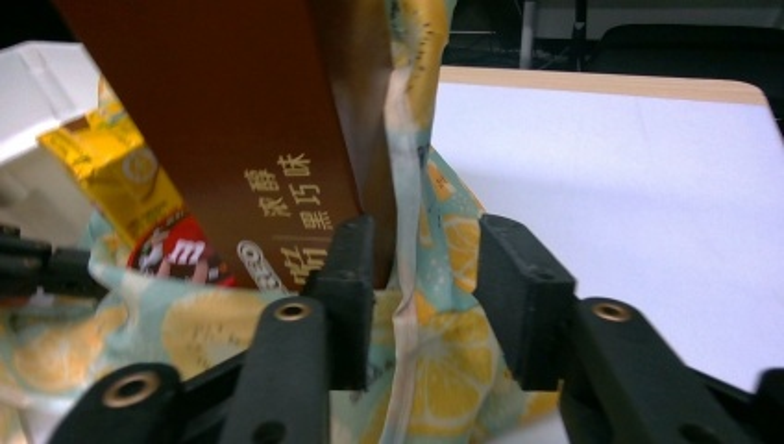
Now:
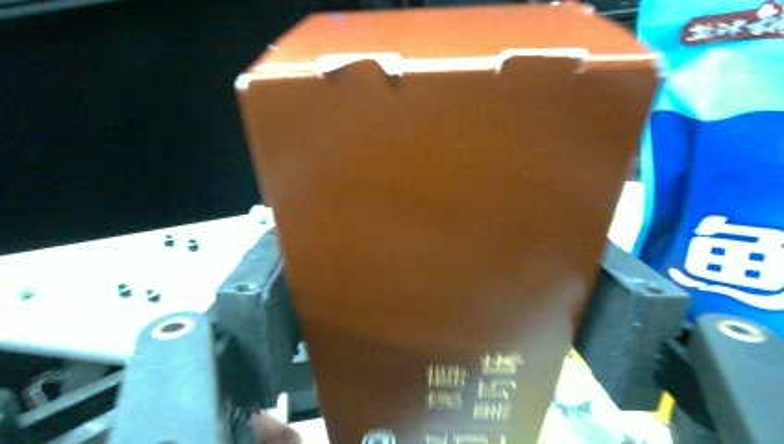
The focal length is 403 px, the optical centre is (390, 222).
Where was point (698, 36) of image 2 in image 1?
out of view
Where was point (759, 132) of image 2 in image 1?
out of view
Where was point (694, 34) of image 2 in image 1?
out of view
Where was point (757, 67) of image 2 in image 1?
out of view
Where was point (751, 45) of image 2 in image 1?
out of view
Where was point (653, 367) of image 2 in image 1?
on the gripper
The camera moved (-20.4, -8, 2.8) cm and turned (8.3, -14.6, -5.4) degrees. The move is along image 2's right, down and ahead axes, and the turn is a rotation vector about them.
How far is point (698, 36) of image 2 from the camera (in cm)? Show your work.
Match in image 1: out of view, so can't triangulate
Estimated depth ~ 15.6 cm
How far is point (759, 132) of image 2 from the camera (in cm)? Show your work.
Match in image 1: out of view, so can't triangulate
Estimated depth ~ 15.7 cm
